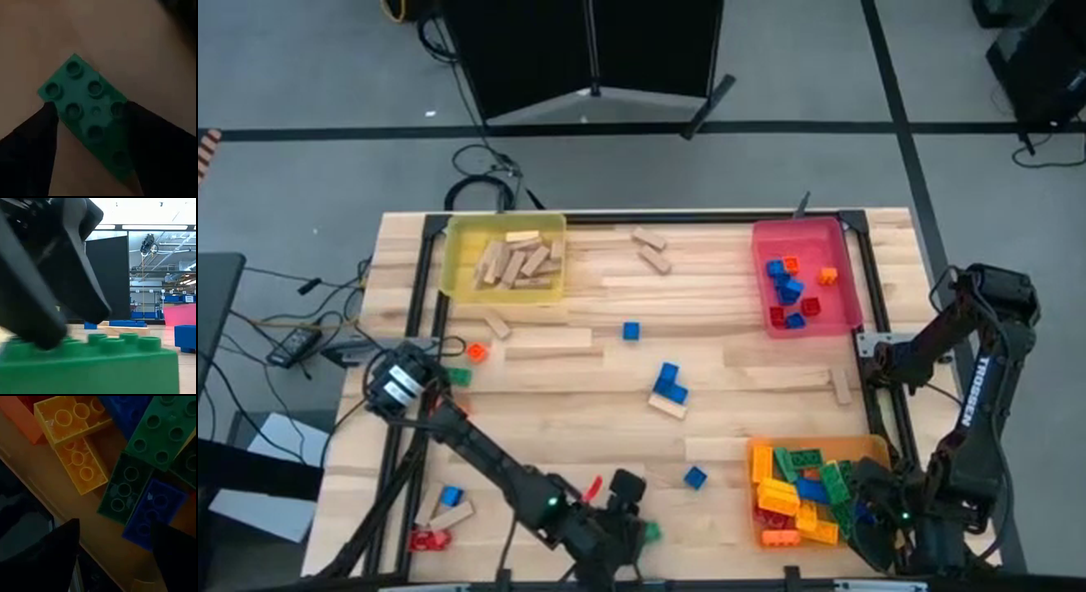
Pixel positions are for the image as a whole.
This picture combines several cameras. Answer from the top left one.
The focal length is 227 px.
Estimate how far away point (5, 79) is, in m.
0.15
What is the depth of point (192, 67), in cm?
12.2
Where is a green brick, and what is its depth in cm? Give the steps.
Location: (89, 112)
Opposite edges: (78, 140), (124, 97)
Apparent size = sqrt((124 - 78)^2 + (140 - 97)^2) = 63 px
True size ≈ 3.2 cm
Depth = focal length * true size / apparent size = 227 * 3.2 / 63 = 11.5 cm
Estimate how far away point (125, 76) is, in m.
0.13
